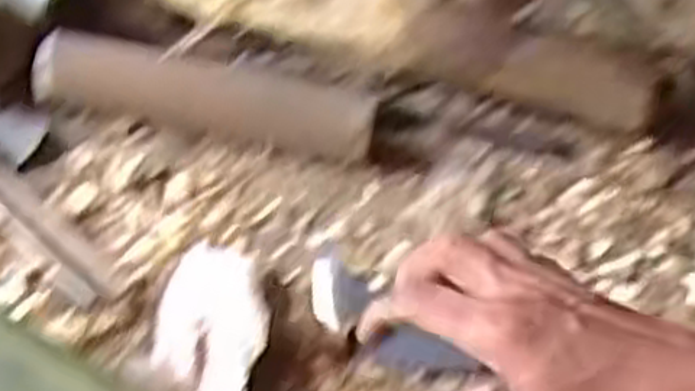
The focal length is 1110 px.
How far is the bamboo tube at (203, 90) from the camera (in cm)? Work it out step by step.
Edges: (33, 61), (373, 129)
Actual size ≈ 24.4 cm
Apparent size = √((373 − 33)² + (129 − 61)²) = 347 px
Depth = focal length × actual size ÷ apparent size = 1110 × 24.4 ÷ 347 = 78.1 cm
